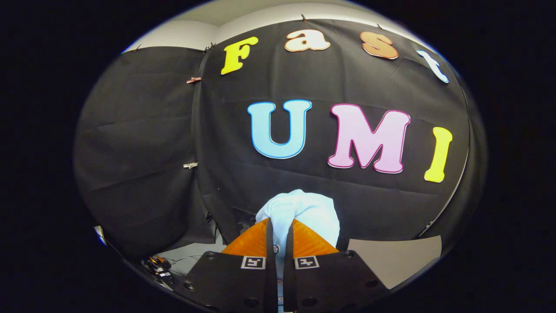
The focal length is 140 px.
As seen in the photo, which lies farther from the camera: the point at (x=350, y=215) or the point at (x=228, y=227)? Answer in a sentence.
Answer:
The point at (x=228, y=227), it's more distant.
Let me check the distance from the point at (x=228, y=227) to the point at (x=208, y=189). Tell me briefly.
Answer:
Close to 43.2 cm.
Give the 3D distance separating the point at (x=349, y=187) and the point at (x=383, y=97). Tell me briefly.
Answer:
Approximately 49.1 cm.
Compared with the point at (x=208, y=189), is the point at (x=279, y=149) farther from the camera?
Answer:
No
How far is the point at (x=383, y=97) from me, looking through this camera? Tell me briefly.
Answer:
42.8 cm, roughly.
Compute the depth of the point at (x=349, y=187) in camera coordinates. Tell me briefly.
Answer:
Looks like 59.2 cm.
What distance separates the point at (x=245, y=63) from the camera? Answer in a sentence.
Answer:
It's 63.9 cm away.
